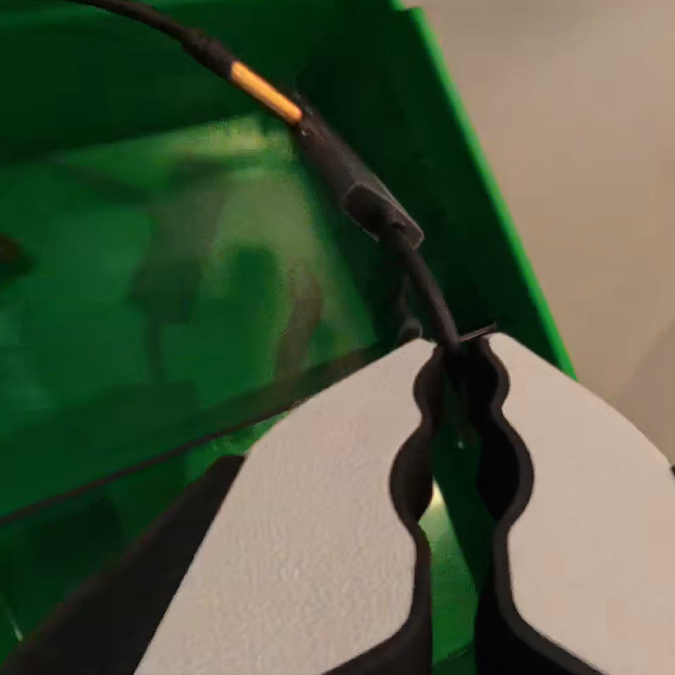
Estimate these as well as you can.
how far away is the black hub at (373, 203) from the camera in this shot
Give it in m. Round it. In this image, the depth of the black hub at (373, 203) is roughly 0.17 metres.
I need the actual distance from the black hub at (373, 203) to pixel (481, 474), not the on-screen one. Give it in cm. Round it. distance from the black hub at (373, 203) to pixel (481, 474) is roughly 8 centimetres
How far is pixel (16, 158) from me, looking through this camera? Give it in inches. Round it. The distance between the lens and pixel (16, 158) is 12 inches.
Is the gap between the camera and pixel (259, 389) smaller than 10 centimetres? No.
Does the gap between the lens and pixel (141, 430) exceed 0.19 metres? Yes.
